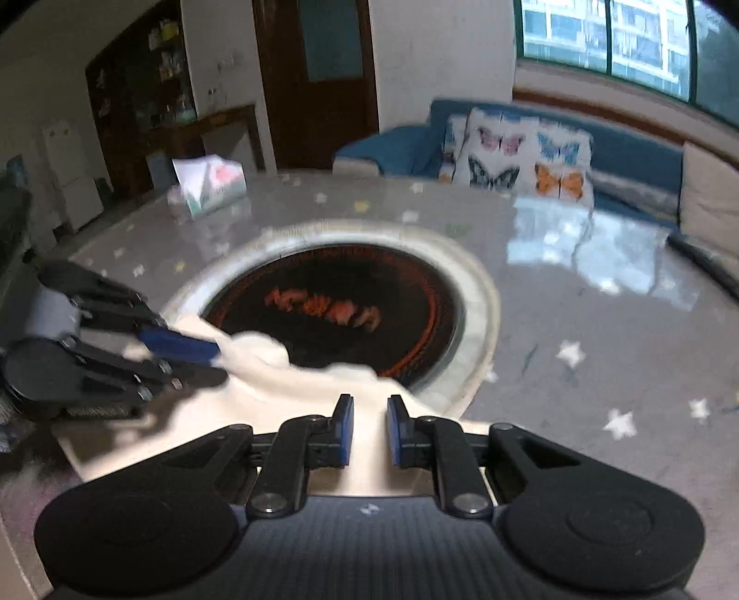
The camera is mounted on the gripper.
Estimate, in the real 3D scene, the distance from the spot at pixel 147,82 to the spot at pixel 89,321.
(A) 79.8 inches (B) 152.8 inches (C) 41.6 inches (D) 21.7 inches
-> B
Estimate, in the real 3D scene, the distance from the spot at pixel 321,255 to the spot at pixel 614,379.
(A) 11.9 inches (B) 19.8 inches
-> A
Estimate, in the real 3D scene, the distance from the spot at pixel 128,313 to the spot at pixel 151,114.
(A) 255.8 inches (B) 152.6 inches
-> B
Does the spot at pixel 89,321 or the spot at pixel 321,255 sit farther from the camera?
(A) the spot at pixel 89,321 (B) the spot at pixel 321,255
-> B
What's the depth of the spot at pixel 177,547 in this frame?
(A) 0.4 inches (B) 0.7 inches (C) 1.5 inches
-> C
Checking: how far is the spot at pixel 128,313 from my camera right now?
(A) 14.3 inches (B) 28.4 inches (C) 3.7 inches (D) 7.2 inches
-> D
